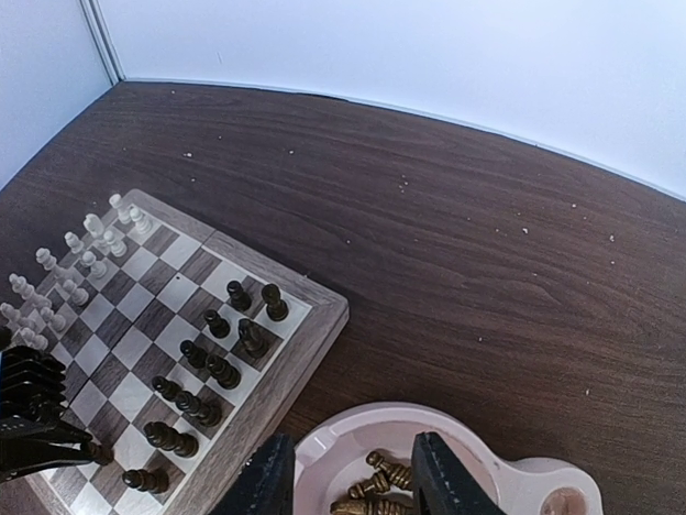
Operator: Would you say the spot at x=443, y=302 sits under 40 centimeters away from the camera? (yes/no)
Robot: Yes
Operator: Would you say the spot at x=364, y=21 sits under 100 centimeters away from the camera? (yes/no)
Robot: Yes
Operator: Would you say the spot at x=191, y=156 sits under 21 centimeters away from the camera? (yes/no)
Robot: No
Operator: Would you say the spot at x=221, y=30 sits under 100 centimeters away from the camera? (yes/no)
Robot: Yes
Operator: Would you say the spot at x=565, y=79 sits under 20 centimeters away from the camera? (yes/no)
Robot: No
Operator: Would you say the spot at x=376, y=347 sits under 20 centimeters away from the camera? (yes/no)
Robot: No
